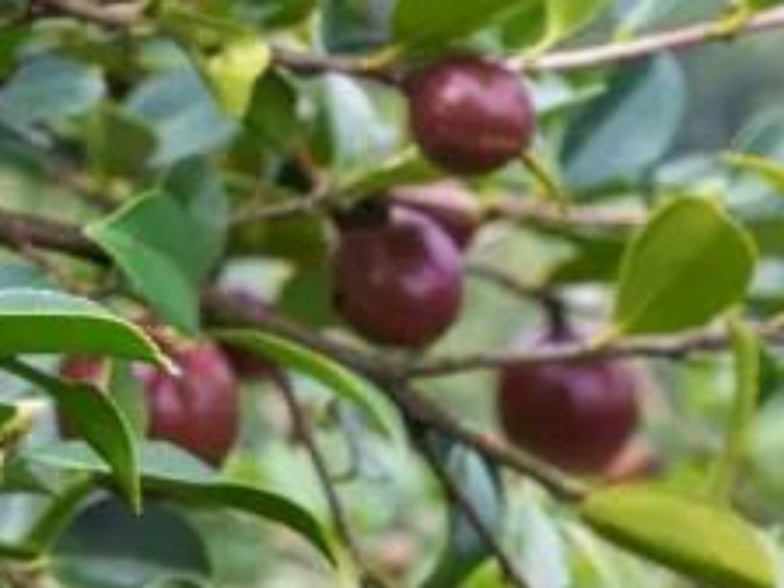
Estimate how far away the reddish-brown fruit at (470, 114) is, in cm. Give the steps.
Endpoints: (406, 114), (536, 114)
Physical size ≈ 3.1 cm
Apparent size = 536 - 406 = 130 px
Focal length ≈ 6060 px
Distance from the camera = focal length * physical size / apparent size = 6060 * 3.1 / 130 = 144.5 cm
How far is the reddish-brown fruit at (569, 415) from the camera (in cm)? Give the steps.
Endpoints: (495, 409), (644, 409)
Physical size ≈ 3.8 cm
Apparent size = 644 - 495 = 149 px
Distance from the camera = focal length * physical size / apparent size = 6060 * 3.8 / 149 = 154.6 cm
